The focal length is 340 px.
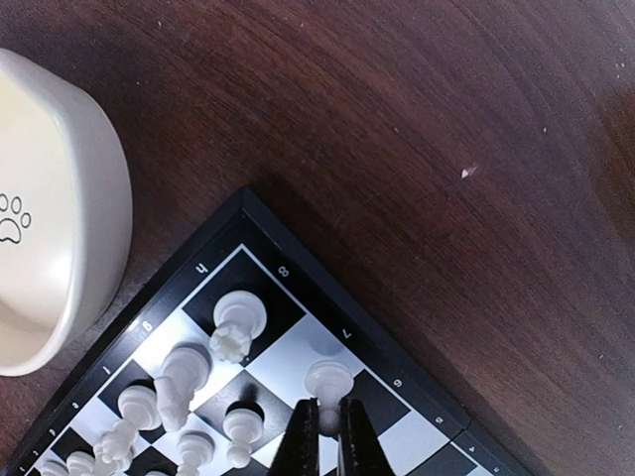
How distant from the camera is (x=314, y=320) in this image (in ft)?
0.377

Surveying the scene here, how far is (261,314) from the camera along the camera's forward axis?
0.352 ft

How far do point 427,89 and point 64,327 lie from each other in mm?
161

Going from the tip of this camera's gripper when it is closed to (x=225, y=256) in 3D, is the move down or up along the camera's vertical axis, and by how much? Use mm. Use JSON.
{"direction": "up", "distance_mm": 48}

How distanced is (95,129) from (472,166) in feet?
0.485

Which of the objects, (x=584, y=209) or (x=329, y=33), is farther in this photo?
(x=584, y=209)

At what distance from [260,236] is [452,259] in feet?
0.263

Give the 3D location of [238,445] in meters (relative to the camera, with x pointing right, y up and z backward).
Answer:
(-0.030, -0.074, -0.100)

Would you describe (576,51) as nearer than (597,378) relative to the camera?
Yes

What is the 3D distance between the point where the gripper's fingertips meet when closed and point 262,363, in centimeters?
3.3

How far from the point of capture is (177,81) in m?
0.116

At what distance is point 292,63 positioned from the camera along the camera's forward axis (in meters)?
0.120

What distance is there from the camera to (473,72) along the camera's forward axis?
12.7 centimetres

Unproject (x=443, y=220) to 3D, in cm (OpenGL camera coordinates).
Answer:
(5.0, 0.6, -13.3)

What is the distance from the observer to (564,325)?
14.7cm

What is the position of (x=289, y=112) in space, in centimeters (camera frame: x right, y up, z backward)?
(-1.3, 4.7, -12.2)

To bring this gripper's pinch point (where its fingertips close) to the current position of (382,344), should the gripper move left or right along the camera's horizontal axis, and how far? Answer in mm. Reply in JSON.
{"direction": "right", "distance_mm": 20}

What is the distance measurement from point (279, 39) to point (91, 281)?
0.369ft

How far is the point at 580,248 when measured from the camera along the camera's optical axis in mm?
143

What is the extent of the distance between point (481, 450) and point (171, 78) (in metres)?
0.222

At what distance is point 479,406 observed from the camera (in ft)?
0.480

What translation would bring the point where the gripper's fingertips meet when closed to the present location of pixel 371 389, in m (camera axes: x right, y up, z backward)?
(0.017, -0.005, -0.028)

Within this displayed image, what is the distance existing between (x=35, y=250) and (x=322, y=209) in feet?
0.409

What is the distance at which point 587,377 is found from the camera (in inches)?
6.13
